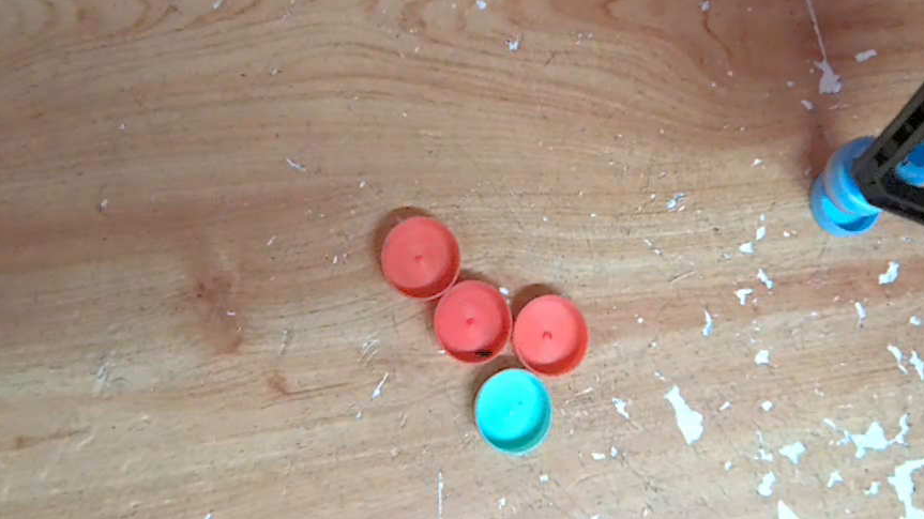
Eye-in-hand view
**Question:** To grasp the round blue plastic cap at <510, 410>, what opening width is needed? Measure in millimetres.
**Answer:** 27

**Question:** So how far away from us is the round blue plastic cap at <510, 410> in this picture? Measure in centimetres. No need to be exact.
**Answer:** 25

